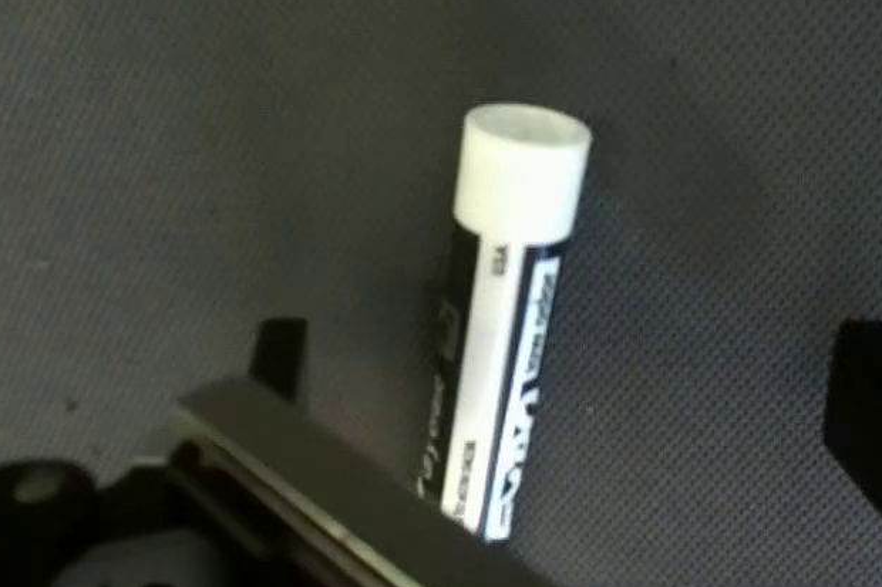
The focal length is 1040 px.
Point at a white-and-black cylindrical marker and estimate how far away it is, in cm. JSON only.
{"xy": [527, 141], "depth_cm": 15.6}
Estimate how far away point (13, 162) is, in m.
0.192
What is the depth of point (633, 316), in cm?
17.9
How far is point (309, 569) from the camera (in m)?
0.093
